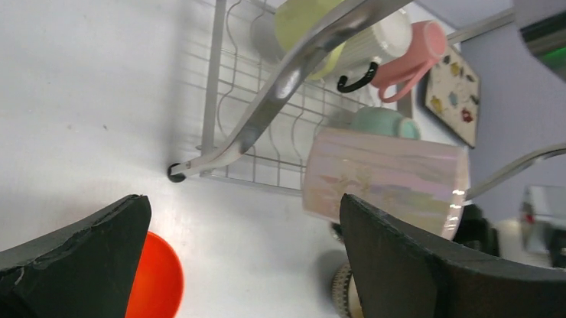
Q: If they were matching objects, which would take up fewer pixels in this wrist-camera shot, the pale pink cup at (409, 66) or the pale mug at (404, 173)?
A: the pale pink cup
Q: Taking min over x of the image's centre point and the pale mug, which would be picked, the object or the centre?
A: the centre
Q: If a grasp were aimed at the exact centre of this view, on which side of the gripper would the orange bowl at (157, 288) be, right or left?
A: left
